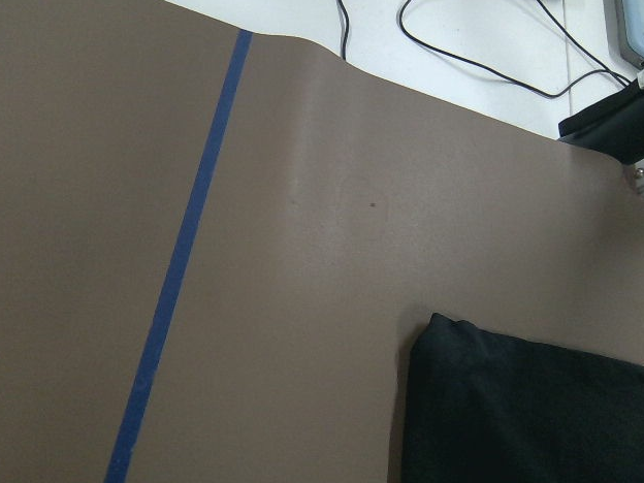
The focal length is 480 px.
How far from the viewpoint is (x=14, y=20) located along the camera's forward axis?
315 millimetres

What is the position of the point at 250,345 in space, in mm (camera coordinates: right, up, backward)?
(-43, -63, -290)

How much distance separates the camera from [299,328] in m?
0.303

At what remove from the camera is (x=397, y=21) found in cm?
57.6

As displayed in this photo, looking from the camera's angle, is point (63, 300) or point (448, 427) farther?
point (448, 427)

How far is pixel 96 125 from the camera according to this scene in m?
0.308

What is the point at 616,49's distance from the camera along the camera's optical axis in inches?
27.14

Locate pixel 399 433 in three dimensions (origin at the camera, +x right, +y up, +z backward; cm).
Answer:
(4.9, -12.1, -30.1)

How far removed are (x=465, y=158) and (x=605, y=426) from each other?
8.76 inches

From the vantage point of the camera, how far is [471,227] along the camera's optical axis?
371 millimetres

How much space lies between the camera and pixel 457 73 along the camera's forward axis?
57.5 cm

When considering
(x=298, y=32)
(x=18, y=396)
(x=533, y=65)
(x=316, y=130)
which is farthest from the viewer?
(x=533, y=65)

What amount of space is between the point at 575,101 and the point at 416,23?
0.762ft

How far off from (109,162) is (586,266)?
1.206 ft

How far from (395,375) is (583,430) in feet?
0.466

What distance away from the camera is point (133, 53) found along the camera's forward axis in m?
0.333

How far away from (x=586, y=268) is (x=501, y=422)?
16.1cm

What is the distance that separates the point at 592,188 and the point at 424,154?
0.543 feet

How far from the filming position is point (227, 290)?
297 millimetres

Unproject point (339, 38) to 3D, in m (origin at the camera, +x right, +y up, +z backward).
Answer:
(0.019, 0.226, -0.539)

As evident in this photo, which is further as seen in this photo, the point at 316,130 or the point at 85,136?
the point at 316,130

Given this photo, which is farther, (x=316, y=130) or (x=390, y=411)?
(x=316, y=130)

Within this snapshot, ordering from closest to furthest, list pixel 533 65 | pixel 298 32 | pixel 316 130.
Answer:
pixel 316 130, pixel 298 32, pixel 533 65
